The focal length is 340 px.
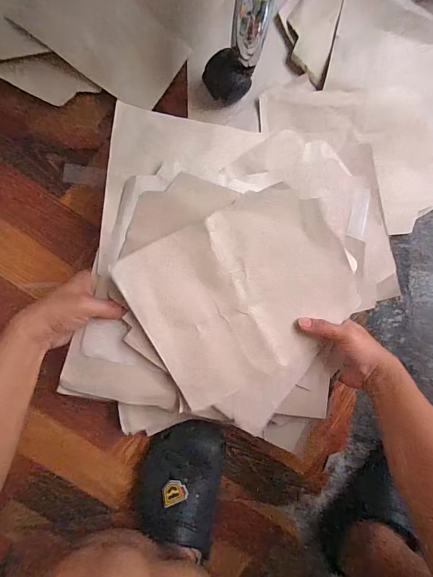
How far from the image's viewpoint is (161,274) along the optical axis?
0.400 m

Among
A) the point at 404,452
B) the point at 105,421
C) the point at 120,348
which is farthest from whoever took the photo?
the point at 105,421

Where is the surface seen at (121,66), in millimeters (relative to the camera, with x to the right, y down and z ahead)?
(-131, -309, 479)

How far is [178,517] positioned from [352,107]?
0.643 m

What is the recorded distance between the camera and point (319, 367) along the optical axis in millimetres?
455

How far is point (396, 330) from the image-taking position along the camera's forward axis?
54.8 cm

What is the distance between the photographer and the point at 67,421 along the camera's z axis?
56.3cm

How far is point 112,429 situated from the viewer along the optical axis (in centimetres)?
54.7

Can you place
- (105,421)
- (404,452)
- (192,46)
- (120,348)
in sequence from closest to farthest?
(404,452)
(120,348)
(192,46)
(105,421)

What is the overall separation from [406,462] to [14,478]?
55.4cm

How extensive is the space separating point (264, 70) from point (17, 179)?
0.396 m

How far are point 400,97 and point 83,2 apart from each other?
465mm

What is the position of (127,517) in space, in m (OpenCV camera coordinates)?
(-0.136, 0.354, 0.538)

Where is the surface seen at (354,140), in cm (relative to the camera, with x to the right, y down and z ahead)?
(20.3, -21.6, 48.5)

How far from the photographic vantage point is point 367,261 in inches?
17.74

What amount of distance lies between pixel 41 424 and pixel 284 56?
0.676 meters

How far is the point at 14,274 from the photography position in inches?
20.22

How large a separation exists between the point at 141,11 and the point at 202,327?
446mm

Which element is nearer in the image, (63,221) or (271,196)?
(271,196)

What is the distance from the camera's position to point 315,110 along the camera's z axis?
48.4 cm

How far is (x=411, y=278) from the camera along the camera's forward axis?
1.770ft

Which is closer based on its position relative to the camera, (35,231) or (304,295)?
(304,295)

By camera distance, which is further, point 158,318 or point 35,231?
point 35,231
